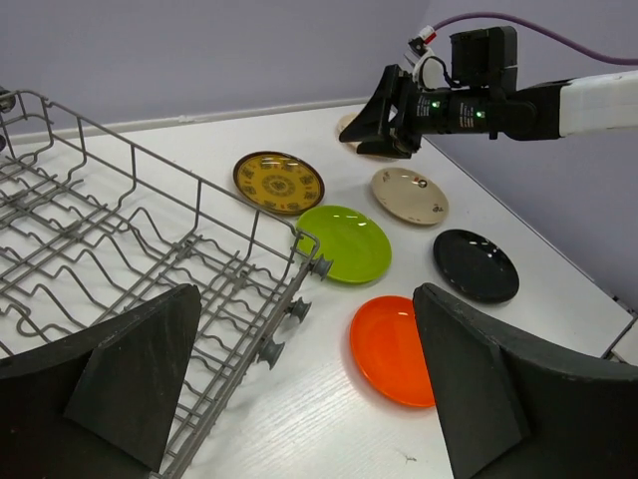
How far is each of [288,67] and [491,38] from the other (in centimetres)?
45.8

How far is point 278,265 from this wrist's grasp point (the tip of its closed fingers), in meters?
0.390

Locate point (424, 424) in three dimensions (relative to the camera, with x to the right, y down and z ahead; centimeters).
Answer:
(11.5, 20.2, 43.7)

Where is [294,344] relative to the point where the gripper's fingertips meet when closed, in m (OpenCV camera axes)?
(-0.027, 0.101, 0.312)

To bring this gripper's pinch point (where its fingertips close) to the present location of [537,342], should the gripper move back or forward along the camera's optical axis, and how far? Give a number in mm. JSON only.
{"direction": "back", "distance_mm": 64}

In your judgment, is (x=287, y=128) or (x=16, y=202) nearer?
(x=16, y=202)

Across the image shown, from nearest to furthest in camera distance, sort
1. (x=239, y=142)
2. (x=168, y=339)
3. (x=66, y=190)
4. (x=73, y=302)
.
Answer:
(x=168, y=339)
(x=73, y=302)
(x=66, y=190)
(x=239, y=142)

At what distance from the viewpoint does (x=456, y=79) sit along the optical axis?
473mm

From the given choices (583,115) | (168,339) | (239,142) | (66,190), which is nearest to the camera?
(168,339)

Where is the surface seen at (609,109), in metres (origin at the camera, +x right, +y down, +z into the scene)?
(0.280, -0.132, 0.376)

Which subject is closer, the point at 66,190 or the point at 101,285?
the point at 101,285

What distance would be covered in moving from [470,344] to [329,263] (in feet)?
1.140

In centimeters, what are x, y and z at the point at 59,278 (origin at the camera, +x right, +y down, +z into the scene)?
(-29.6, 3.8, 43.4)

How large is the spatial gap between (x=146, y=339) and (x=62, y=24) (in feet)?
1.954

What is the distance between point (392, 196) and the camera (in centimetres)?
71.0

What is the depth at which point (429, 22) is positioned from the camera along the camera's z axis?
2.846 ft

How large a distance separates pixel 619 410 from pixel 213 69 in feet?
2.476

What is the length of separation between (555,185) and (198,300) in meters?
0.813

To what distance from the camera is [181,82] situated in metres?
0.668

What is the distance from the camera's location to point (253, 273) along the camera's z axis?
514 millimetres

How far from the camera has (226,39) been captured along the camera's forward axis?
0.661 m

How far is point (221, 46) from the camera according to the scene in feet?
2.176

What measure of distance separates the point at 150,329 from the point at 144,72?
0.640 metres

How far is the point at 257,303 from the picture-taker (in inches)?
19.09

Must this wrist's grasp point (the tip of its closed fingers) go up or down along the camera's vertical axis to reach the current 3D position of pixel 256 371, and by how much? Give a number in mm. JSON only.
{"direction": "down", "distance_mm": 122}

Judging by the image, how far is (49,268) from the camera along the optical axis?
43.9cm

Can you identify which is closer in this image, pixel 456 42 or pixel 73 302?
pixel 73 302
